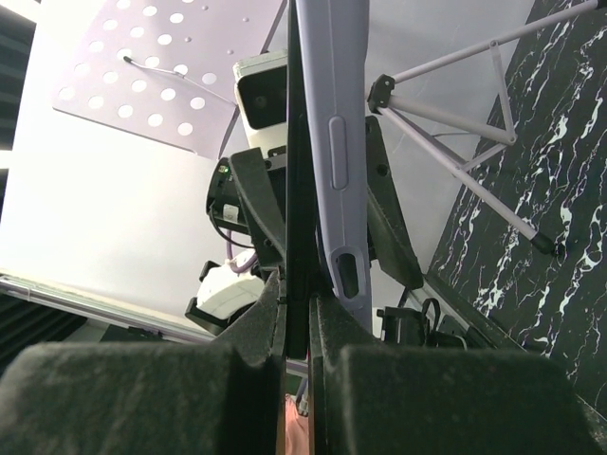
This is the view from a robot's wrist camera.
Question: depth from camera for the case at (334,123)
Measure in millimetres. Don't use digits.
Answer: ninety millimetres

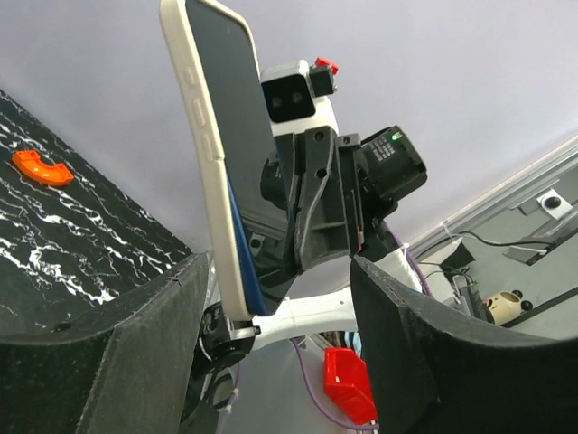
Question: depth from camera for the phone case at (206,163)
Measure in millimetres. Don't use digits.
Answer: one hundred fifty-one millimetres

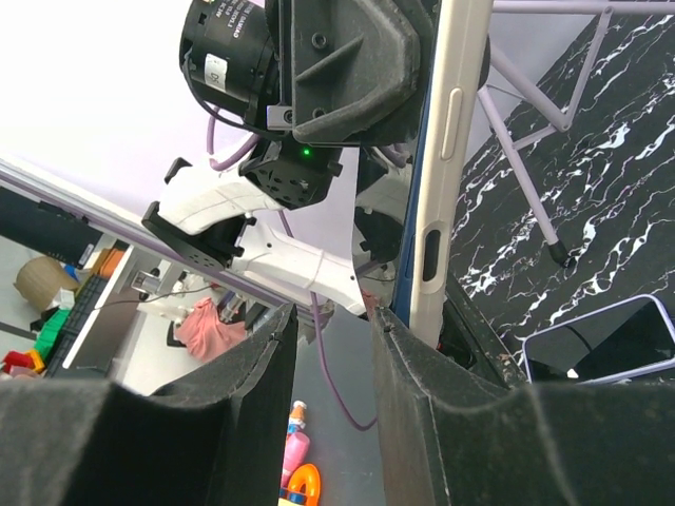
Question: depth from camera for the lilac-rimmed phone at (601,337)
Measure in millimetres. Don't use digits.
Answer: four hundred forty millimetres

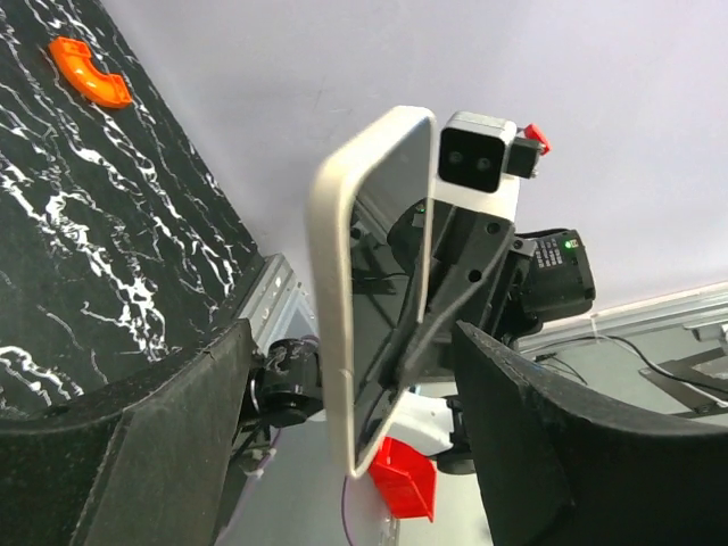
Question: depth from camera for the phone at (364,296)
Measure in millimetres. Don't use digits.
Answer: one hundred fifty-two millimetres

